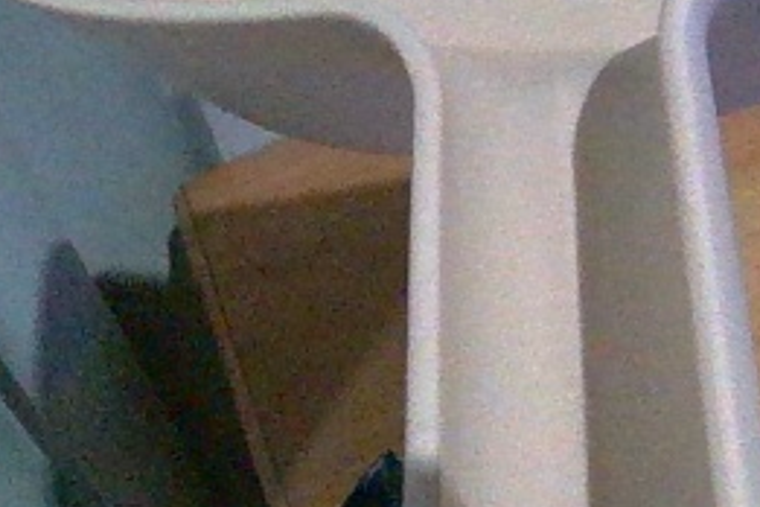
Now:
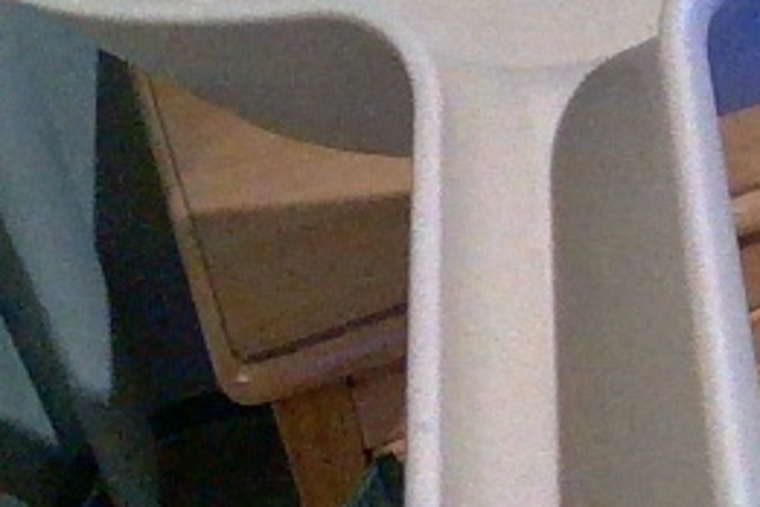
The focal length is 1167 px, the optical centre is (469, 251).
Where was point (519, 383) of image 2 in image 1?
moved
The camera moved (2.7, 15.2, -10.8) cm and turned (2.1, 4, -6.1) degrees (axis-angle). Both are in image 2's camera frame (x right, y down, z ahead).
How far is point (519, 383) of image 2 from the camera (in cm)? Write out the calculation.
Same point in image 1: it moved, so can't triangulate
Depth by eye ≈ 10.1 cm
